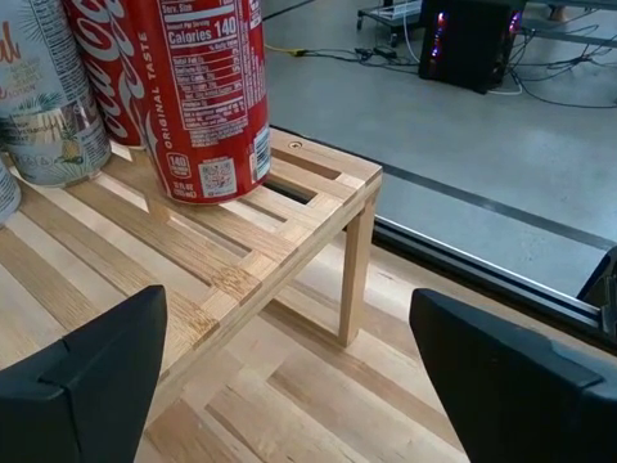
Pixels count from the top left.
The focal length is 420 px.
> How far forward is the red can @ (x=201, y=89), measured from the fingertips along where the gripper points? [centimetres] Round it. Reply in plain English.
To be level with the red can @ (x=201, y=89), the gripper must still advance 9 cm.
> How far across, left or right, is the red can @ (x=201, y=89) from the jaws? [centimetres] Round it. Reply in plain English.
The lateral shift required before the jaws line up with the red can @ (x=201, y=89) is 4 cm to the left.
